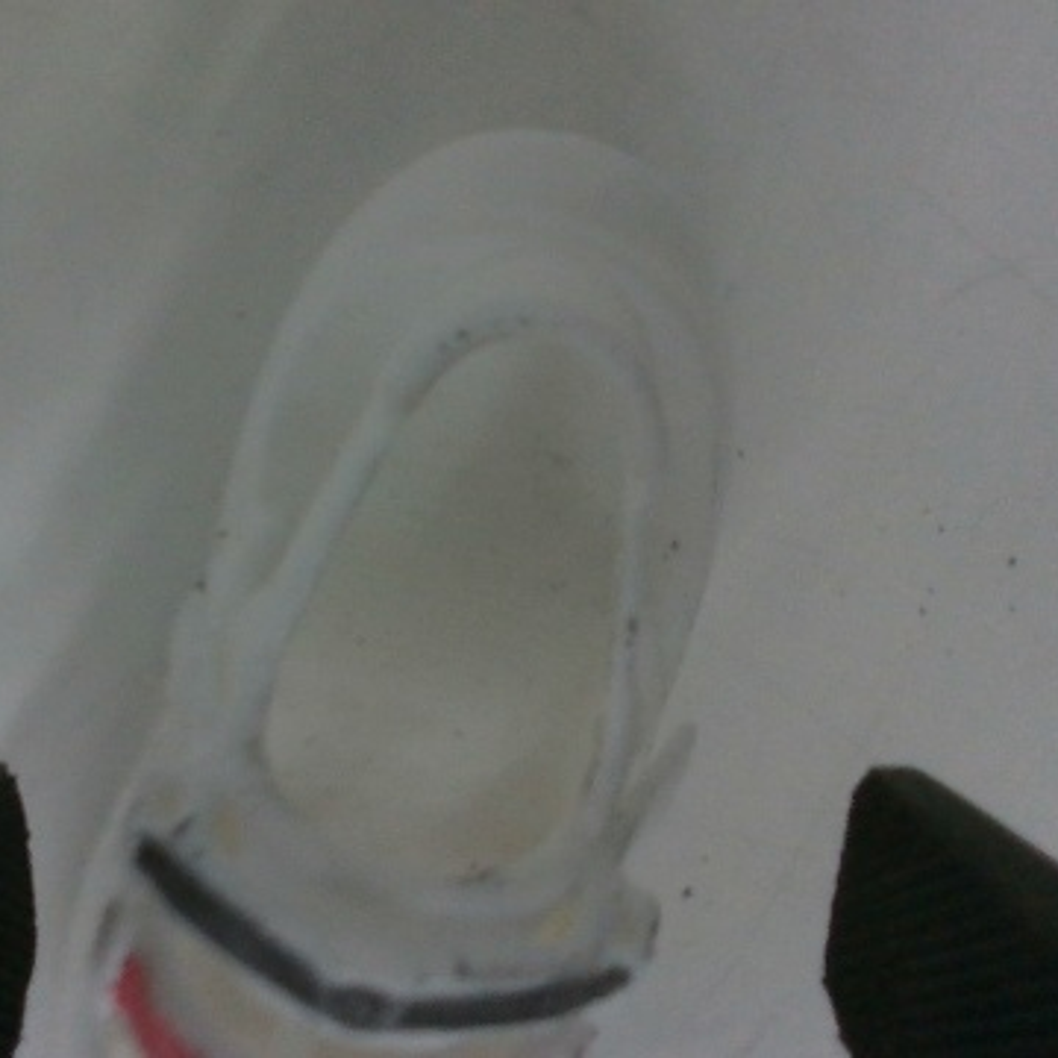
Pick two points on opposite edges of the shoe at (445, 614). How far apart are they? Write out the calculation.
Actual span ≈ 5.2 cm
Opposite edges: (207, 568), (677, 659)
Span in the image = sqrt((677 - 207)^2 + (659 - 568)^2) = 479 px
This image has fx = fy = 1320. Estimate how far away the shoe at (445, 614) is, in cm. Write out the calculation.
Distance = focal length * actual span / span in the image = 1320 * 5.2 / 479 = 14.3 cm
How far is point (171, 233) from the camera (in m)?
0.141
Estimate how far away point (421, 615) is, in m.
0.145
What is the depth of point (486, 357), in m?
0.140
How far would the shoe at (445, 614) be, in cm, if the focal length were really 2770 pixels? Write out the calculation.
Distance = focal length * actual span / span in the image = 2770 * 5.2 / 479 = 30.1 cm
